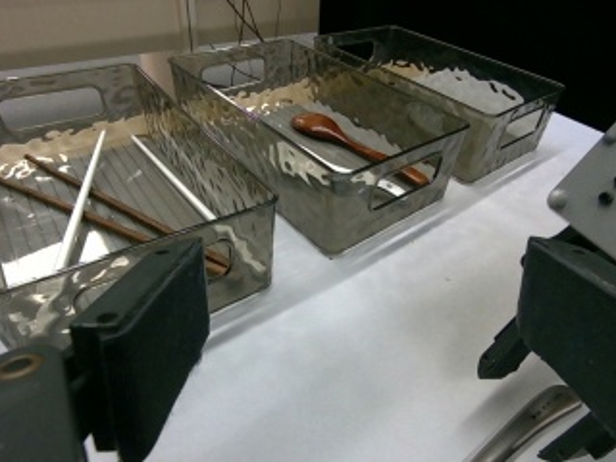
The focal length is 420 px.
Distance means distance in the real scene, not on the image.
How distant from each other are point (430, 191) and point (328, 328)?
0.165 metres

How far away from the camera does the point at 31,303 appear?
194 millimetres

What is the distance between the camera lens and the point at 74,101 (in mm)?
423

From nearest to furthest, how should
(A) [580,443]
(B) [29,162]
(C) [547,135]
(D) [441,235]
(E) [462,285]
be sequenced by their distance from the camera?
1. (A) [580,443]
2. (E) [462,285]
3. (D) [441,235]
4. (B) [29,162]
5. (C) [547,135]

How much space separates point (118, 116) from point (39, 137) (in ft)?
0.232

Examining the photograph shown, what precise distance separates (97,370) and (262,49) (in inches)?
18.55

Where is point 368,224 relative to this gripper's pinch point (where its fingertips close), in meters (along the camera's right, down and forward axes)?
(0.033, -0.013, 0.217)

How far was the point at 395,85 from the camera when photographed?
43.4 centimetres

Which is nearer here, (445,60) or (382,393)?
(382,393)

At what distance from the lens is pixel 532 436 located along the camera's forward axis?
224 millimetres

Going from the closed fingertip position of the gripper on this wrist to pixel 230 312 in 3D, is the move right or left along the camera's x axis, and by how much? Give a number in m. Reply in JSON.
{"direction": "left", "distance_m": 0.067}

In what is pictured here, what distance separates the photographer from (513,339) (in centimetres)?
20.6

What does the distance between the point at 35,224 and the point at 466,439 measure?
336 millimetres

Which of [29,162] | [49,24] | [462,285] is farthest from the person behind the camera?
[49,24]

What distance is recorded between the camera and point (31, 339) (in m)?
0.206

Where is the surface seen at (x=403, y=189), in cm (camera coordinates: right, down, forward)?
(9.1, -4.0, 39.5)

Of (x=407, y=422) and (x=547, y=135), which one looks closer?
(x=407, y=422)

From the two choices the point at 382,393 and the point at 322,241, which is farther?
the point at 322,241

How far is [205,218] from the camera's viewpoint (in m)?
0.346

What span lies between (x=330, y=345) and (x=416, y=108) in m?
0.239

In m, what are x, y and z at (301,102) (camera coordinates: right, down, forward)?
(-0.008, -0.162, 0.530)

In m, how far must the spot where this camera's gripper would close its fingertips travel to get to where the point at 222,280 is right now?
0.165

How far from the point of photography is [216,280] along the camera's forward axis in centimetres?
25.8

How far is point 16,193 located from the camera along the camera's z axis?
0.360m

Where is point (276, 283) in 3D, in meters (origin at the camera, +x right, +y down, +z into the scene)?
(-0.022, 0.038, 0.301)

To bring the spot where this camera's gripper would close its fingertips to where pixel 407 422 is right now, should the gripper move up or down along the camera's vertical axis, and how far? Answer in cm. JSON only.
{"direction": "down", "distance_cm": 9.8}

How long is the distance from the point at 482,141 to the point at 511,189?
0.066m
